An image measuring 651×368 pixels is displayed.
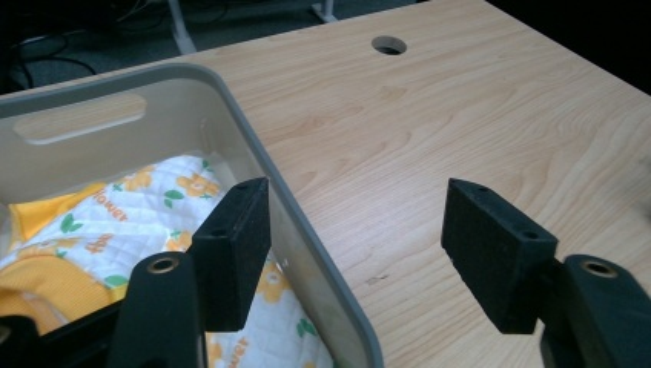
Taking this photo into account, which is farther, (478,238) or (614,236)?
(614,236)

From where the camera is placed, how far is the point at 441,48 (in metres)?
0.466

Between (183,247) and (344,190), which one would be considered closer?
(183,247)

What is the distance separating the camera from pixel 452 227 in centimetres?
9.7

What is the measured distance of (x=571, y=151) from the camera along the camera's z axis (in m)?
0.359

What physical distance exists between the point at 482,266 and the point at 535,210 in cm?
27.2

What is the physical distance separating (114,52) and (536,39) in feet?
5.091

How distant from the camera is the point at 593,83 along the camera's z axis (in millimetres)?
444

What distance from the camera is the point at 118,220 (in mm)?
227

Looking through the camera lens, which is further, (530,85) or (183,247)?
(530,85)

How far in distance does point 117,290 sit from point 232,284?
0.152m

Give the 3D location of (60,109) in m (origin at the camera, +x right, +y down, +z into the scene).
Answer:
(-0.184, -0.052, 0.230)

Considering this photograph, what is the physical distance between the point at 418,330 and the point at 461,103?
27.2cm

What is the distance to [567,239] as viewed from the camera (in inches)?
11.38

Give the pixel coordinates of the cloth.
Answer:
(154,207)

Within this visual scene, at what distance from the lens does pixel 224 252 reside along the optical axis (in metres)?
0.071

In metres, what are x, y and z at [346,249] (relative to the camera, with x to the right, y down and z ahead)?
(0.016, 0.052, 0.268)

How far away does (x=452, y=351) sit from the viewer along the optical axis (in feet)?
0.746
